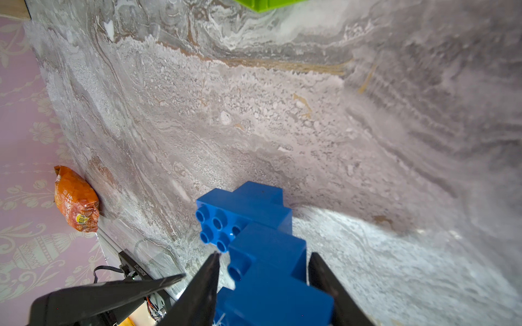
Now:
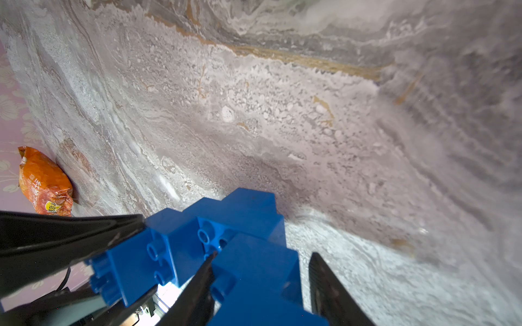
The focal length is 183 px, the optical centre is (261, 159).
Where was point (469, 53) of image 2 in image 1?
[410, 44]
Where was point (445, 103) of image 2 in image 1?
[398, 87]
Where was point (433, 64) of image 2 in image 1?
[383, 56]
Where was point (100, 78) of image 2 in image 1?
[121, 99]
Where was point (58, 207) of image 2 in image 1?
[86, 219]
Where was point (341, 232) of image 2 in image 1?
[329, 214]
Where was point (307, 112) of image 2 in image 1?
[290, 108]
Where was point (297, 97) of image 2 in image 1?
[280, 96]
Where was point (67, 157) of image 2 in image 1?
[94, 173]
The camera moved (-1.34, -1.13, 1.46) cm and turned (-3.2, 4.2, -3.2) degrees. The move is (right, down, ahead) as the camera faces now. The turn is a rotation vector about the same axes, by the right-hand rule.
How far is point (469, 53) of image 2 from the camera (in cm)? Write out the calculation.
In image 1: (410, 44)
Lens distortion: small, but non-square pixels can throw off triangulation
Depth: about 6.3 cm
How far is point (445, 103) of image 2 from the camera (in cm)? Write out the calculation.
In image 1: (398, 87)
Lens distortion: small
Without the rotation = (398, 87) rotated by (3.2, -4.2, 3.2) degrees = (385, 86)
Disparity in x = 385 - 445 = -60 px
Pixels from centre = 385 - 261 = 124 px
Depth = (focal length * move right - pixels from centre * move ahead) / disparity = (183 * (-1.34) - 124 * 1.46) / (-60) = (-245.22 - 181.04) / (-60) = -426.26 / (-60) = 7.1 cm
